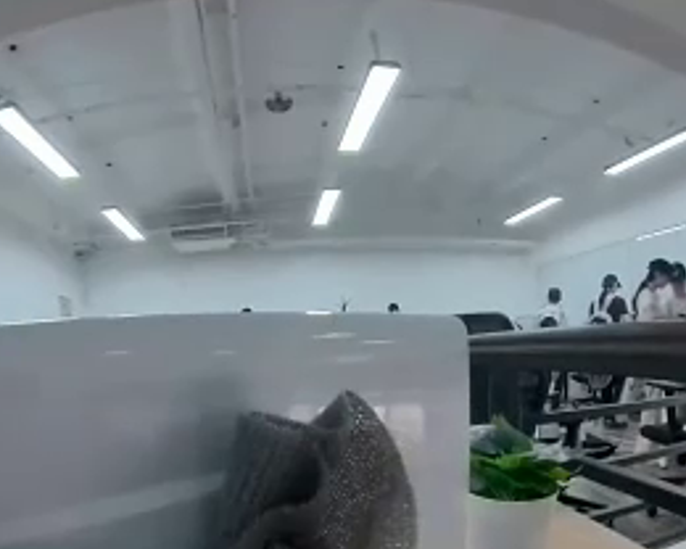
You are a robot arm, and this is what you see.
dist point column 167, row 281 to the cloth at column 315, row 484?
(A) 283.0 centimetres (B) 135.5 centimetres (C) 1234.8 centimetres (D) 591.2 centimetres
(D)
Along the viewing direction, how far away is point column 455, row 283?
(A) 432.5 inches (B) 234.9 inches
(B)
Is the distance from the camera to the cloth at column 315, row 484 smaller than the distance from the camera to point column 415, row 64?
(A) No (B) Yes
(B)
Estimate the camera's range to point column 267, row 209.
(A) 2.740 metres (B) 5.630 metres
(B)
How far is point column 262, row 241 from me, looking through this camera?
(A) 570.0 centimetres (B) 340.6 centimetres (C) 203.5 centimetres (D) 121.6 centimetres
(A)
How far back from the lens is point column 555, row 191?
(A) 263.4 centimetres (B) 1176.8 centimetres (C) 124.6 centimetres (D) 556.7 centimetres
(D)
